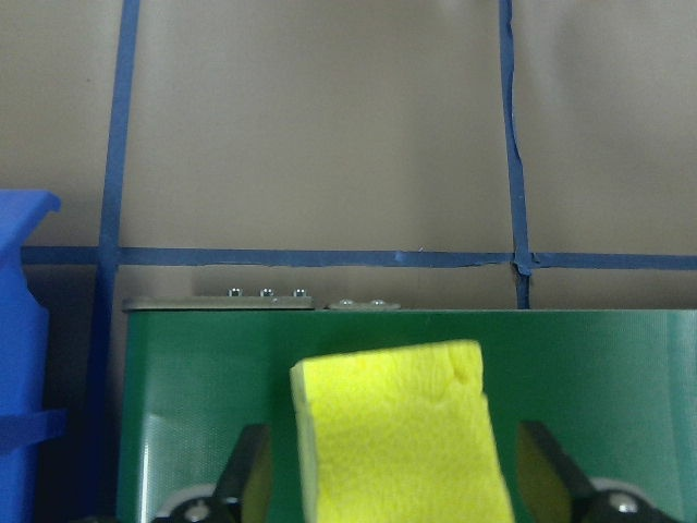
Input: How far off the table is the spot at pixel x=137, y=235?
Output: Its height is 0 millimeters.
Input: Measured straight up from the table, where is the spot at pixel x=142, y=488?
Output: It's 70 millimeters up.
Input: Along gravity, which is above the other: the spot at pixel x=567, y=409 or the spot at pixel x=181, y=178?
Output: It's the spot at pixel x=567, y=409.
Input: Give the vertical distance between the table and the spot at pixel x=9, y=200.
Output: Its height is 54 millimeters.
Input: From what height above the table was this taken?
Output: The camera is at 287 millimeters.
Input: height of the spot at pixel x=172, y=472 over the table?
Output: Its height is 70 millimeters.
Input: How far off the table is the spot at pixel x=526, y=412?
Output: Its height is 68 millimeters.
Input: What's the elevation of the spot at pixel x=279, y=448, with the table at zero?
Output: Its height is 70 millimeters.
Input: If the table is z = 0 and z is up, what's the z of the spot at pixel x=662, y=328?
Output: It's 69 millimeters up.
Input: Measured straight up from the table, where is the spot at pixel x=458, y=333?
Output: Its height is 70 millimeters.
